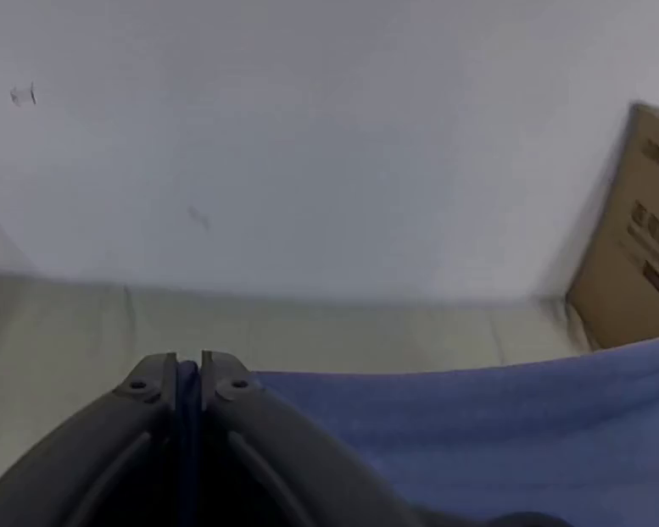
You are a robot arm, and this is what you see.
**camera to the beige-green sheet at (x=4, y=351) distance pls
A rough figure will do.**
Somewhere near 0.72 metres.

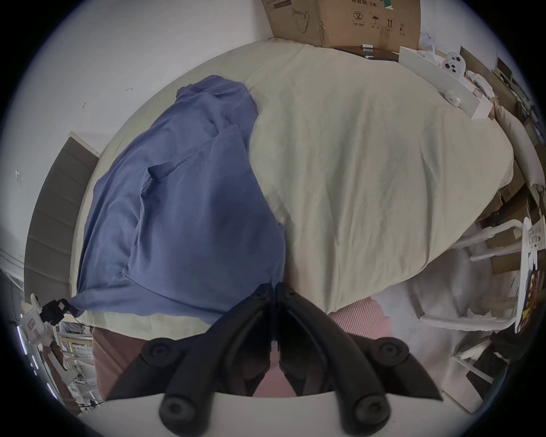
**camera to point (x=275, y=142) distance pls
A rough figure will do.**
Somewhere near 0.18 metres.

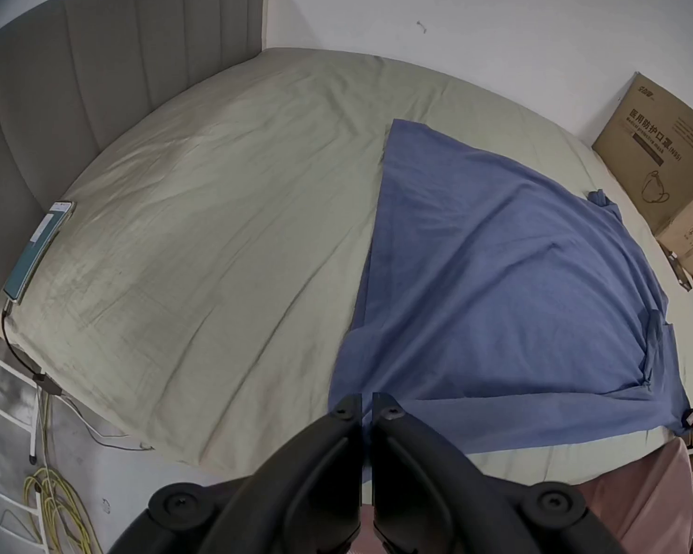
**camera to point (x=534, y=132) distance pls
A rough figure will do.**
Somewhere near 0.58 metres.

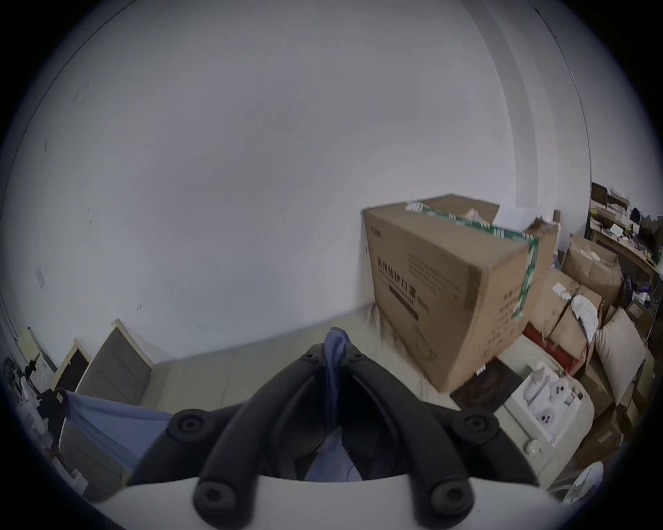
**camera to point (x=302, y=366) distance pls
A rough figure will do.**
Somewhere near 0.08 metres.

